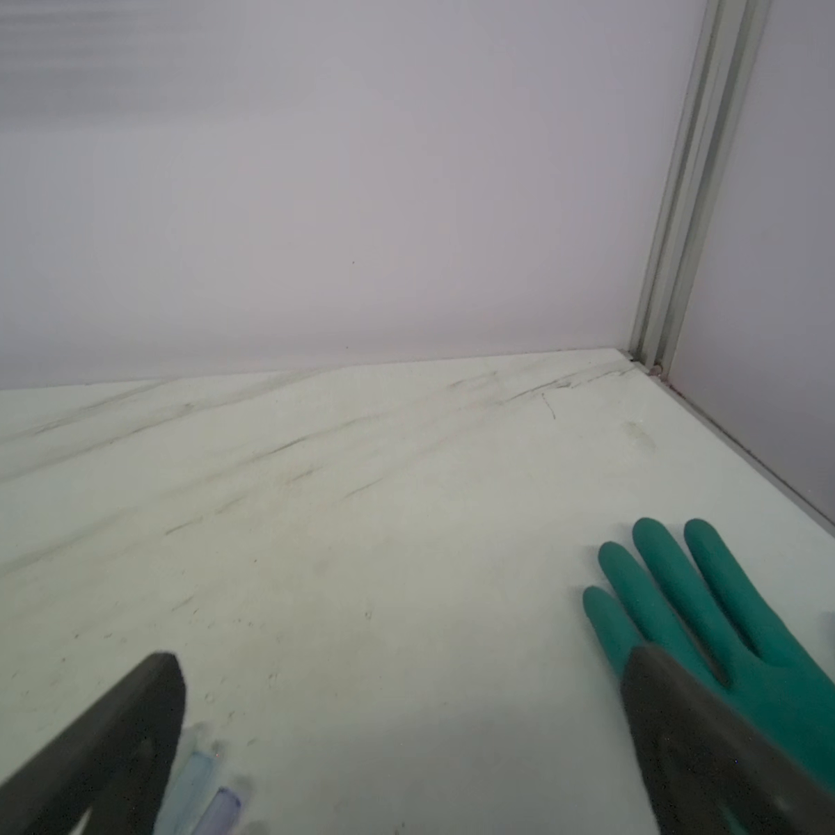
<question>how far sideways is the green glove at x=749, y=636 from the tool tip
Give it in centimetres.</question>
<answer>right by 14.8</answer>
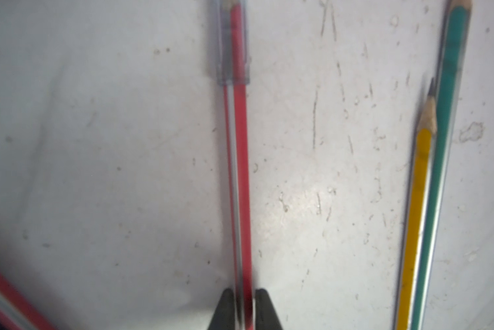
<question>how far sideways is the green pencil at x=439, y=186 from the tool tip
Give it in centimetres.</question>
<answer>right by 8.7</answer>
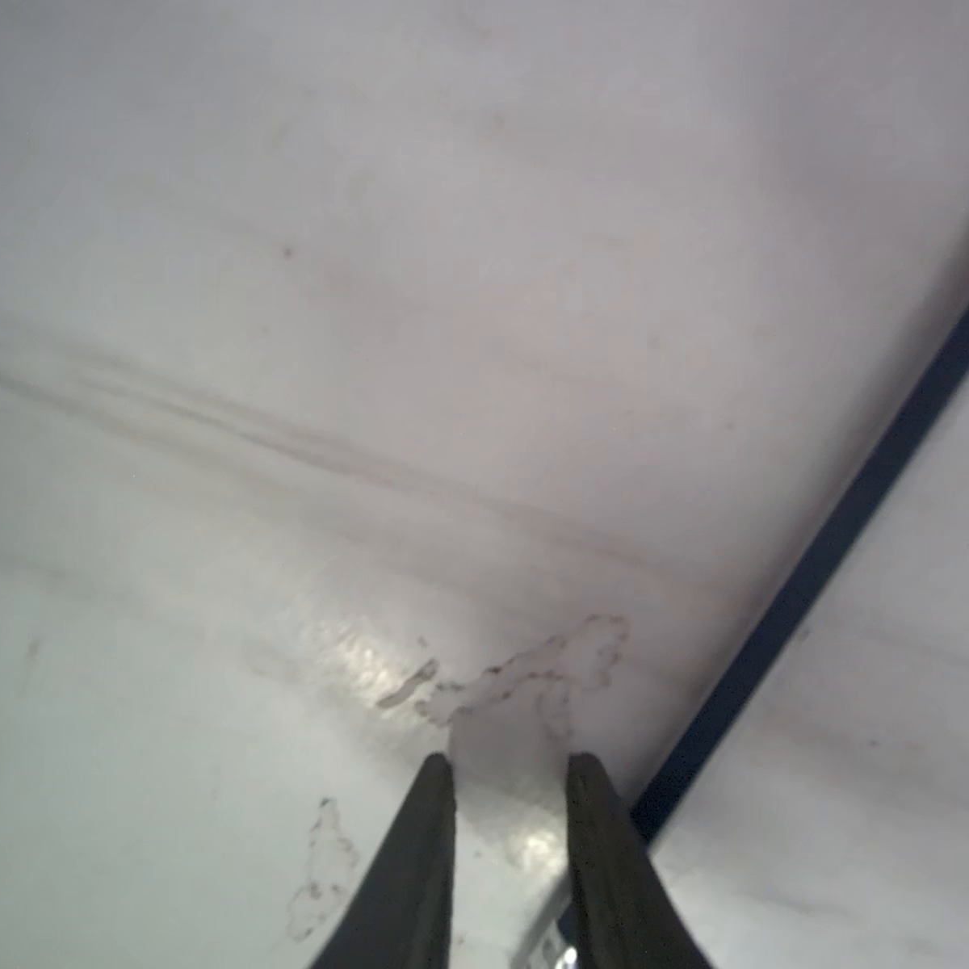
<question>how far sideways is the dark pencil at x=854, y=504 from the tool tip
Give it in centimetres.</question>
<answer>right by 5.3</answer>
